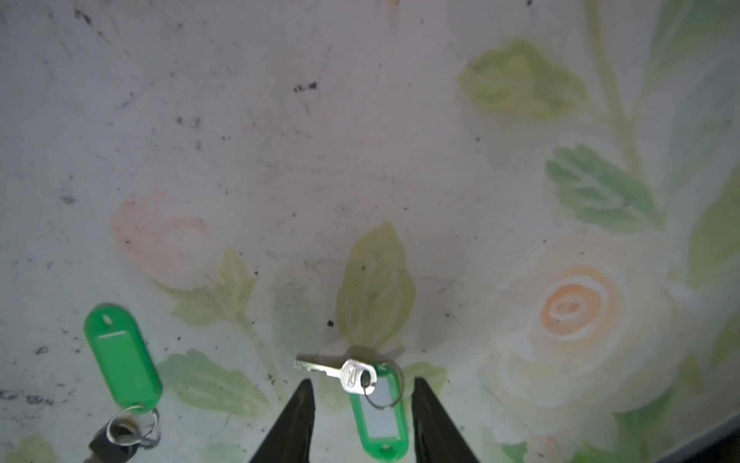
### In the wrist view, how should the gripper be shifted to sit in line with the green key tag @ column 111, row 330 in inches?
Left by 4.2 in / up by 0.3 in

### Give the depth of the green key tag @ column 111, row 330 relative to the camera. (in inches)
Around 4.3 in

